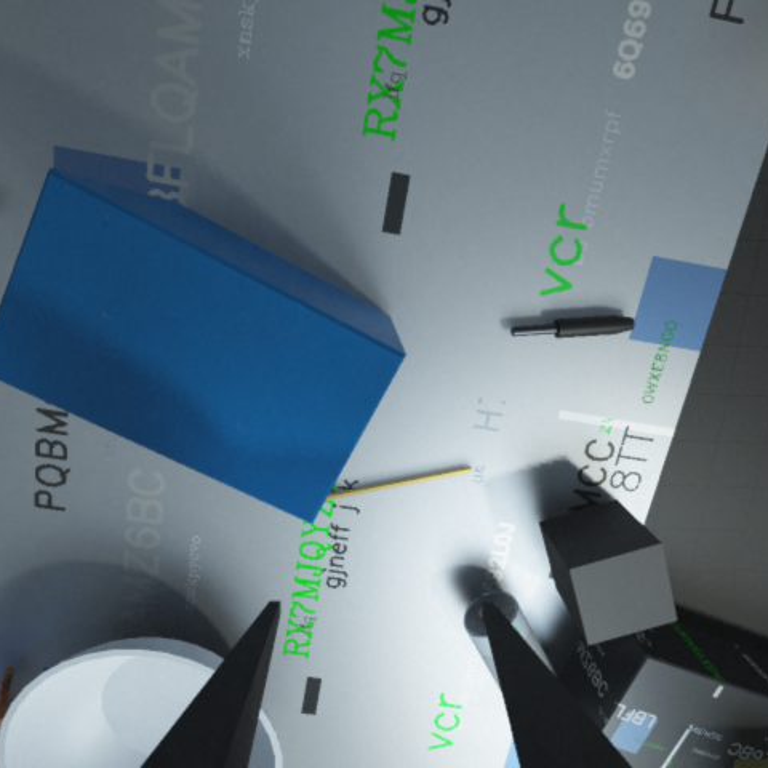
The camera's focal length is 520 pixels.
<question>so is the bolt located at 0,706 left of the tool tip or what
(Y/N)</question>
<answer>Y</answer>
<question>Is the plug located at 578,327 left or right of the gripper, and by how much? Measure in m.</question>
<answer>0.078 metres to the right</answer>
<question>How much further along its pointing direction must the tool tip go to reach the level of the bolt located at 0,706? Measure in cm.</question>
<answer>roughly 6.2 centimetres</answer>
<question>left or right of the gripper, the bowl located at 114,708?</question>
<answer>left</answer>
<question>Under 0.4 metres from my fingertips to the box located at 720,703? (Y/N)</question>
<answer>Y</answer>
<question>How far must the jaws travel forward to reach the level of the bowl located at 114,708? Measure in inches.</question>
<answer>roughly 2.6 inches</answer>
